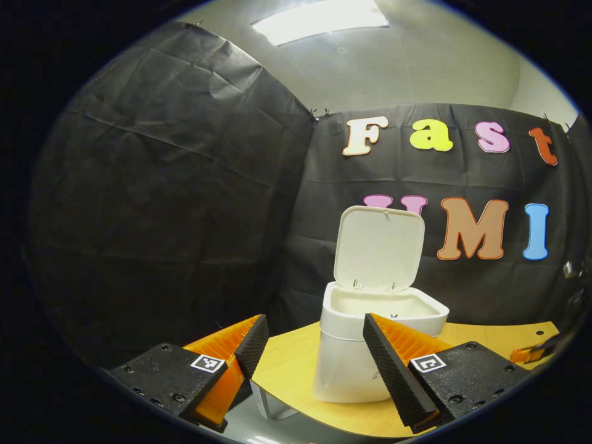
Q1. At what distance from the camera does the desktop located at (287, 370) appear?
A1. 399 mm

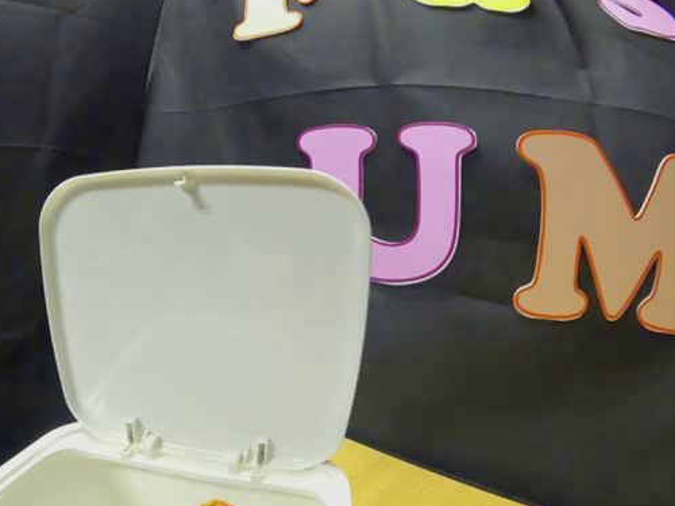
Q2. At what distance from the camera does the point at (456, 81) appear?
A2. 725 mm

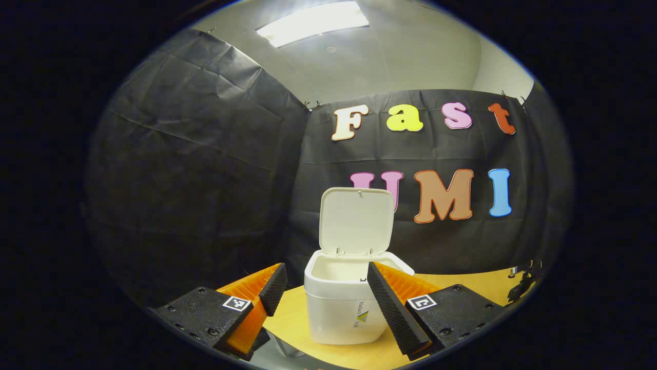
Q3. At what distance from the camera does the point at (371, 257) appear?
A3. 379 mm

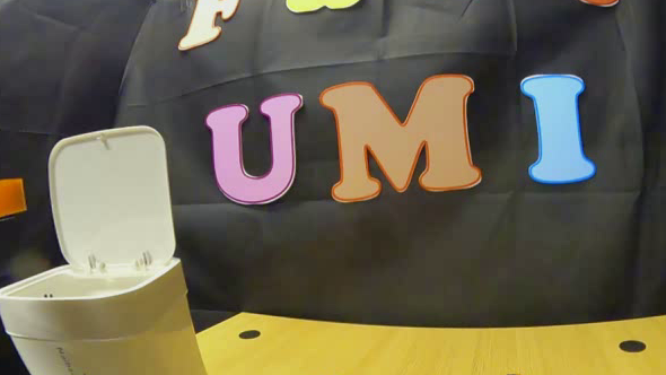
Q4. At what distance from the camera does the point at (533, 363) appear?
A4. 502 mm

